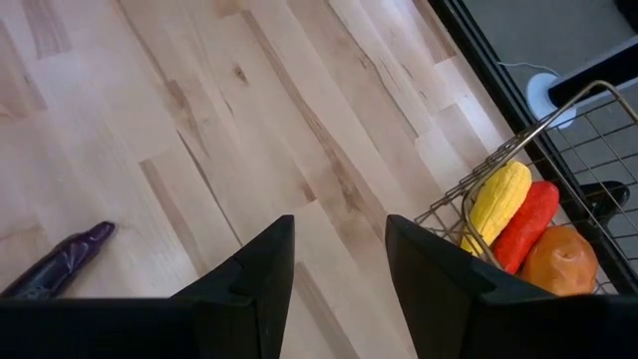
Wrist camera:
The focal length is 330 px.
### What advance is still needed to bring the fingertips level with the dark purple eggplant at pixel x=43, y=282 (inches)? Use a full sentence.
For the fingertips to be even with the dark purple eggplant at pixel x=43, y=282, the arm must advance 3.8 inches.

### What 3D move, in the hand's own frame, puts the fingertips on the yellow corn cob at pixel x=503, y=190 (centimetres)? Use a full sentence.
The TCP reaches the yellow corn cob at pixel x=503, y=190 after a tool-frame translation of 18.4 centimetres to the right, 7.6 centimetres down and 21.8 centimetres forward.

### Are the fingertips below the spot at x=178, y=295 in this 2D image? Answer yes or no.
No.

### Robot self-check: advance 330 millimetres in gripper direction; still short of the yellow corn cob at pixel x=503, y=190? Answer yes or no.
no

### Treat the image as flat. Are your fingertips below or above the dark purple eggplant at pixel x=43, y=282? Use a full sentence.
The fingertips appear above the dark purple eggplant at pixel x=43, y=282 in the image.

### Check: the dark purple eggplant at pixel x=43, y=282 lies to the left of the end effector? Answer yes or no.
yes

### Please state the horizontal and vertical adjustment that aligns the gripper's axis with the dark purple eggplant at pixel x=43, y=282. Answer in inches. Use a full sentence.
The sideways and vertical offset from the gripper's axis to the dark purple eggplant at pixel x=43, y=282 is 8.4 inches to the left and 3.9 inches down.

